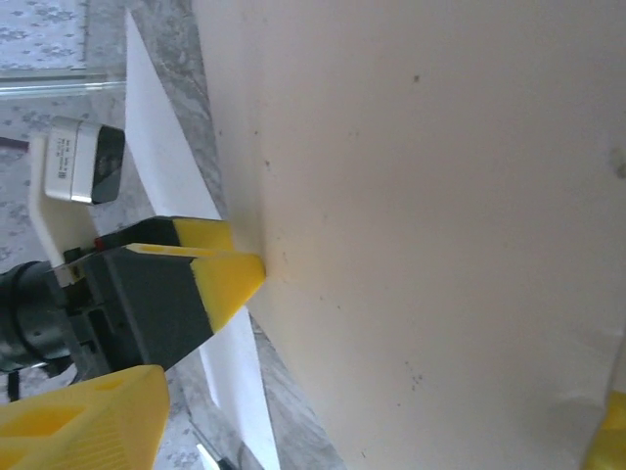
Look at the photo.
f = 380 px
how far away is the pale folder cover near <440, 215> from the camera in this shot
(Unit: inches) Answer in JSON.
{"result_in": 5.4}
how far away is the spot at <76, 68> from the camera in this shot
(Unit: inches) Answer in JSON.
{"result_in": 29.0}
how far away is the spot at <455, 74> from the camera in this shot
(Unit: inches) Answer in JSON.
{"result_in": 4.7}
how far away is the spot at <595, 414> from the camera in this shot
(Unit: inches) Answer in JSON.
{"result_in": 2.8}
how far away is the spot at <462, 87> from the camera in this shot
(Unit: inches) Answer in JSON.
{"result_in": 4.7}
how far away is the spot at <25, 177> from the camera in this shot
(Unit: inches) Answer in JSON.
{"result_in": 28.0}
